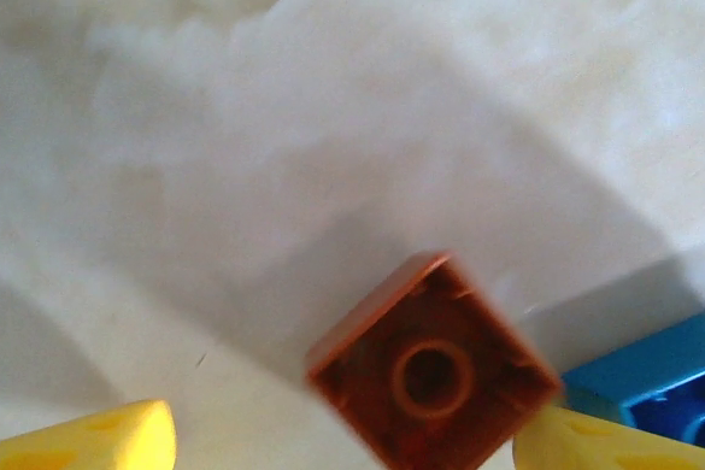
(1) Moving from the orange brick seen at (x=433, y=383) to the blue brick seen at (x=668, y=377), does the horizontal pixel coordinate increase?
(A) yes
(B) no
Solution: A
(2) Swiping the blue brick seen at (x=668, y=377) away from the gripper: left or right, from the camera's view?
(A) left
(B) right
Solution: B
